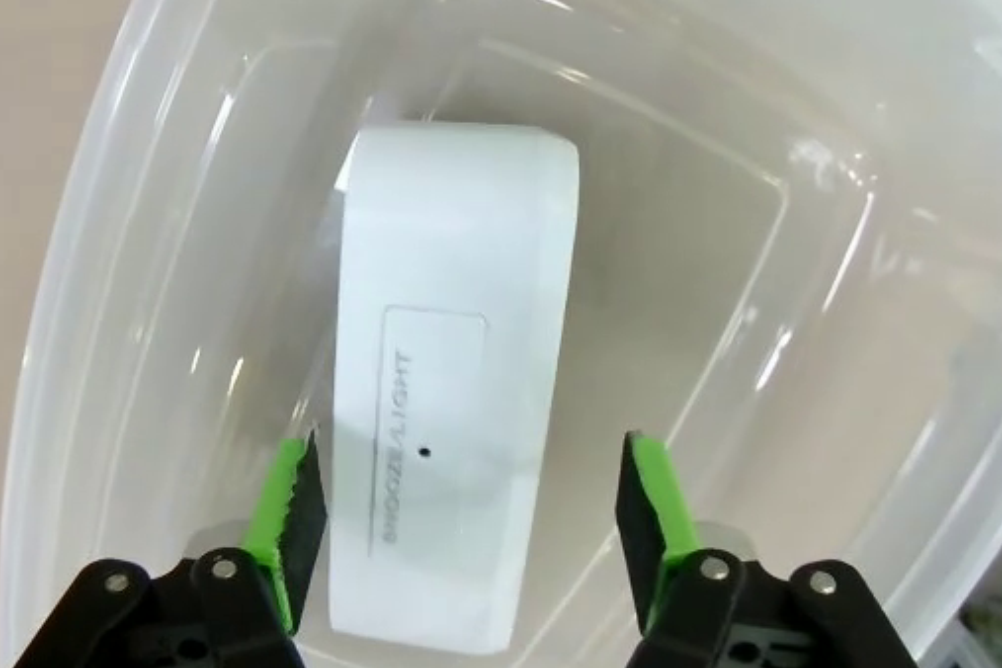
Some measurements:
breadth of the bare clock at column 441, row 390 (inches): 1.9
